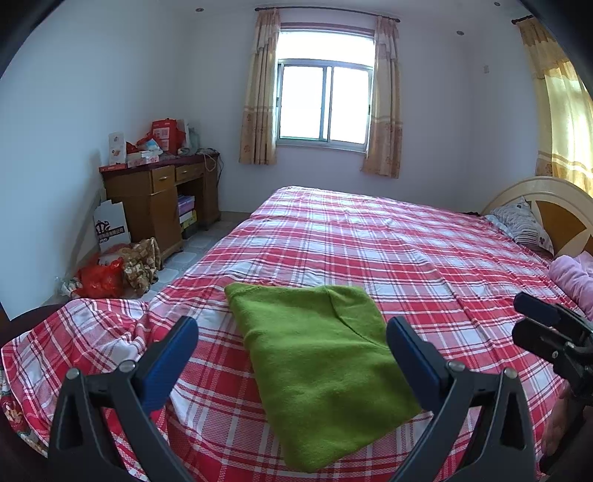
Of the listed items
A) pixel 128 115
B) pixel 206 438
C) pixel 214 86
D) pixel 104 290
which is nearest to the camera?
pixel 206 438

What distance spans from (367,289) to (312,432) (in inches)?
13.68

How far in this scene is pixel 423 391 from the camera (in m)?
0.06

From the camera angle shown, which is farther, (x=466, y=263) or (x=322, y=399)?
(x=466, y=263)

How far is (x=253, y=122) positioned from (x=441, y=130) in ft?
6.50

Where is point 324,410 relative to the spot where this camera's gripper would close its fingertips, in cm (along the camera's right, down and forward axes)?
(3.4, 12.1, 5.2)

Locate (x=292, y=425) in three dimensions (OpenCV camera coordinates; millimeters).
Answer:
(3, 166, 172)

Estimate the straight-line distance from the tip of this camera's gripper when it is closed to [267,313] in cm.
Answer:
18.7

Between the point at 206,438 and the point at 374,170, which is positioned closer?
the point at 206,438

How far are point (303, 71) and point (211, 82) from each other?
1032 mm

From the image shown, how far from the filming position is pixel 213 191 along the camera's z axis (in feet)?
7.49

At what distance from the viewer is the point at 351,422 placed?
17.7 cm

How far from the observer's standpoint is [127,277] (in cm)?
118.8

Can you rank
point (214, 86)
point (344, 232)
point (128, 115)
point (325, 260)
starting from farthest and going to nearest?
1. point (214, 86)
2. point (128, 115)
3. point (344, 232)
4. point (325, 260)

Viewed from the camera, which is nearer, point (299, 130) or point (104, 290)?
point (104, 290)

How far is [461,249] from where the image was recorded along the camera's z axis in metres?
0.70

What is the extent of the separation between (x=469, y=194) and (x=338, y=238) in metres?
2.35

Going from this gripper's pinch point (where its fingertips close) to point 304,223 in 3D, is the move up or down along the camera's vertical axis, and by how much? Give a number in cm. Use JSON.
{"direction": "up", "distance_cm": 14.0}

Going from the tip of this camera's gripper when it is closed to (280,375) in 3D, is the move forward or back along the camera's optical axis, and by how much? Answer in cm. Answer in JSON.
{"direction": "forward", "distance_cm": 8.3}

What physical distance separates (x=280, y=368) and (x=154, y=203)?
1553mm

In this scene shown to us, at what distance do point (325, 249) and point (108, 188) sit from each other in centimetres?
174.9

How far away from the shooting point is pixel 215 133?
7.063 ft

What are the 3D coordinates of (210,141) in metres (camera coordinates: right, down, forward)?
(-0.887, -1.236, 2.192)

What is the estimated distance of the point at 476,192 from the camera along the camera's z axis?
5.876 ft

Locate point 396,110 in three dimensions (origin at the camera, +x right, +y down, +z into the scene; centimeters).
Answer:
(104.7, -139.6, 172.7)

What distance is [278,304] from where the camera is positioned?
0.34m

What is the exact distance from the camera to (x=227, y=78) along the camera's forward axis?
1.87 meters
